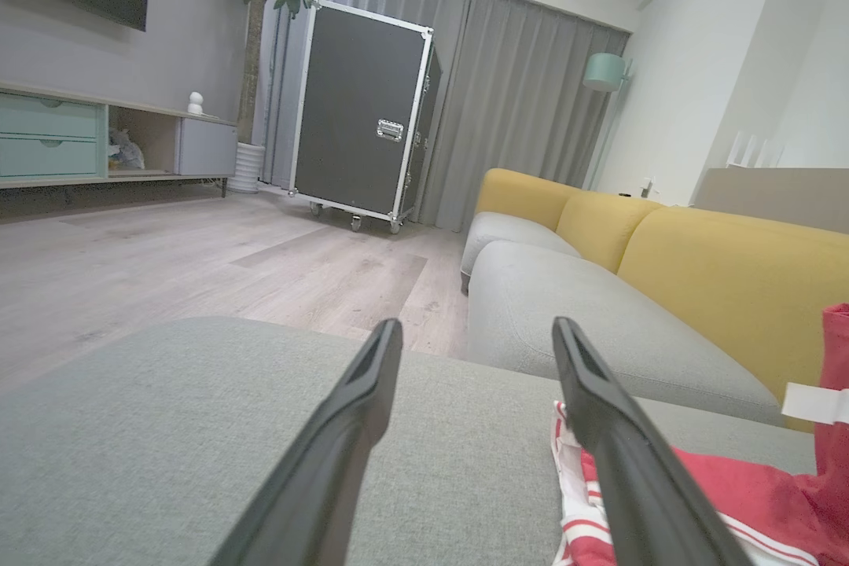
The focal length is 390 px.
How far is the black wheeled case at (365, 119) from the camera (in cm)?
237.3
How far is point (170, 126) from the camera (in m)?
2.003
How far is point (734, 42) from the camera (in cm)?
171.9
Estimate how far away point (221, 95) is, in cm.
269.3
